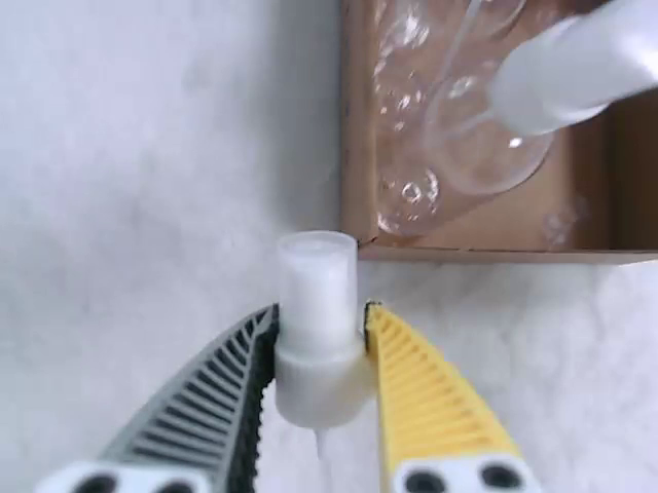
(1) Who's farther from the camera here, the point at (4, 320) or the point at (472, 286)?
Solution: The point at (472, 286).
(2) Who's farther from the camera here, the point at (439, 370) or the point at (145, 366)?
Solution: The point at (145, 366).
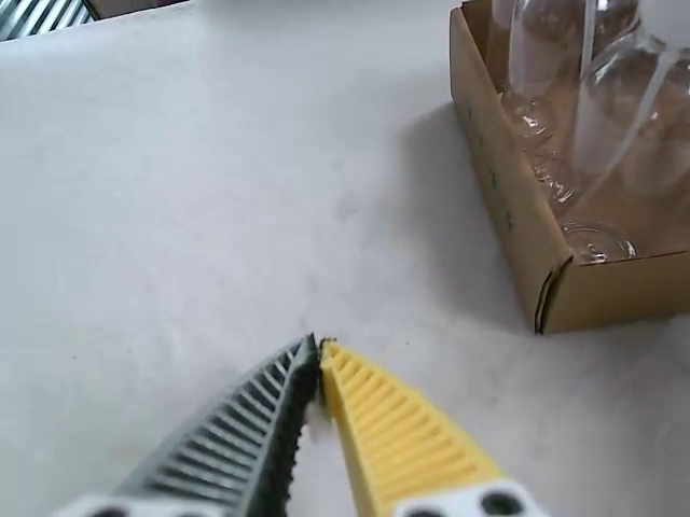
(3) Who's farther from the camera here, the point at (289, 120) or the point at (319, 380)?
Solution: The point at (289, 120).
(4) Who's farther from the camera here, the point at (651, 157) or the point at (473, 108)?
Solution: The point at (473, 108).
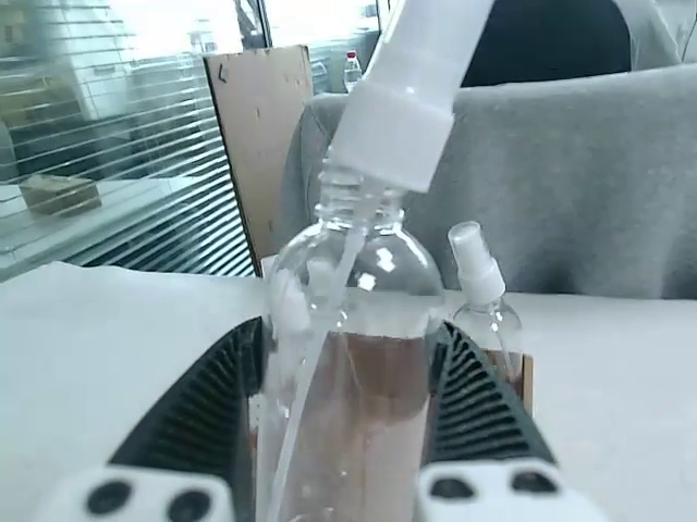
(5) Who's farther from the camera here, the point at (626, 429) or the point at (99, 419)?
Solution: The point at (99, 419).
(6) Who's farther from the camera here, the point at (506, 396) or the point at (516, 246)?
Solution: The point at (516, 246).
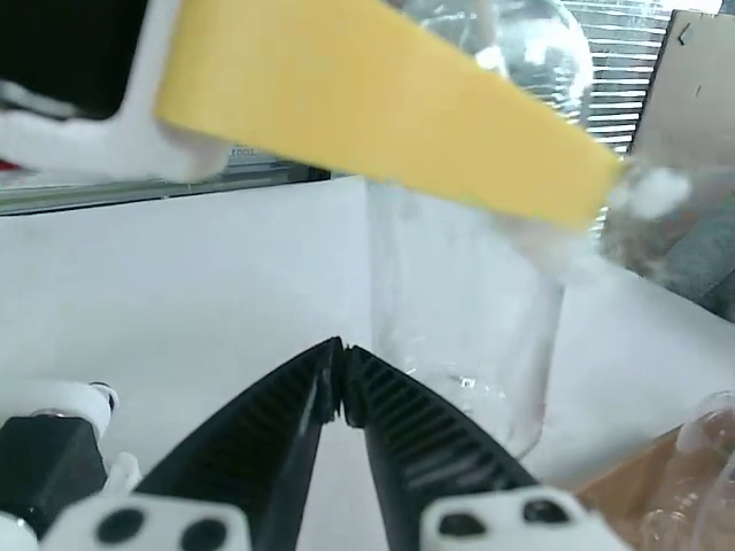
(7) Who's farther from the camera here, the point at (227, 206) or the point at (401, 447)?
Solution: The point at (227, 206).
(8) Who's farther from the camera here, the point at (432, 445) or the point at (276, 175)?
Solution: The point at (276, 175).
